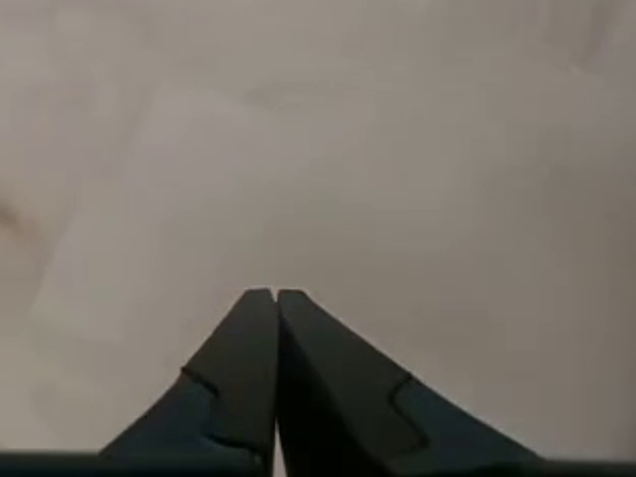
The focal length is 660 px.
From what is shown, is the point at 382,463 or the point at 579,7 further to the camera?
the point at 579,7

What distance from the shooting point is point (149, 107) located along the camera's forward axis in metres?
0.213

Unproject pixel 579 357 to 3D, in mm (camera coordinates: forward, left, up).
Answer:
(216, -77, -36)

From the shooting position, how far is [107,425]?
217 millimetres

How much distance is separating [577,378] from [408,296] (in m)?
0.055

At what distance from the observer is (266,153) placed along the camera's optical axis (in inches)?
8.41

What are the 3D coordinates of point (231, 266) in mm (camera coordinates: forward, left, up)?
(215, 29, -9)

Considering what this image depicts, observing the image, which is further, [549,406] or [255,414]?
[549,406]

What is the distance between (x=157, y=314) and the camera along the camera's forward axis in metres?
0.216

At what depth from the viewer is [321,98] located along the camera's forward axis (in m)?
0.213

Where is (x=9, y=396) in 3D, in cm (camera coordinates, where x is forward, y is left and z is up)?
(21.7, 10.6, -5.5)

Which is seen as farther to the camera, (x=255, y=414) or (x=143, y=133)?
(x=143, y=133)

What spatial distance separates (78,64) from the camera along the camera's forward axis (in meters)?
0.212

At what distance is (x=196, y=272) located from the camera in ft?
0.706

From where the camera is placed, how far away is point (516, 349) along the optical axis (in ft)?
0.709

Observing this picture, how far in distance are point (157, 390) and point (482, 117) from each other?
136 millimetres

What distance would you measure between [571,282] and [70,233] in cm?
16.0

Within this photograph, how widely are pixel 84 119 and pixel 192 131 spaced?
0.124 ft

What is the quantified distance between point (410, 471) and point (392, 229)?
0.160 m

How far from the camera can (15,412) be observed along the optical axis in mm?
217
